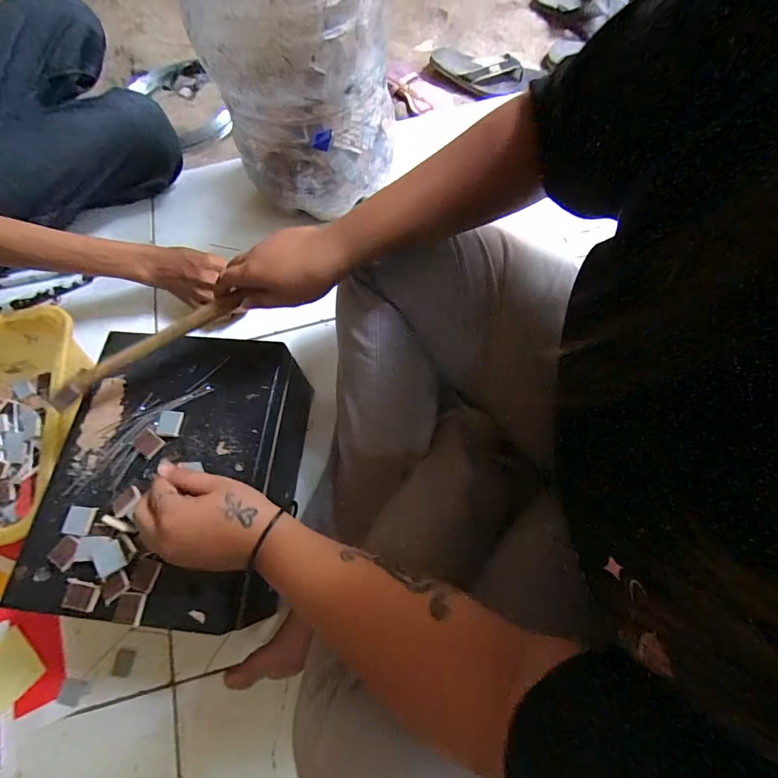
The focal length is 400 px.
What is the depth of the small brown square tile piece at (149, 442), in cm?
39.9
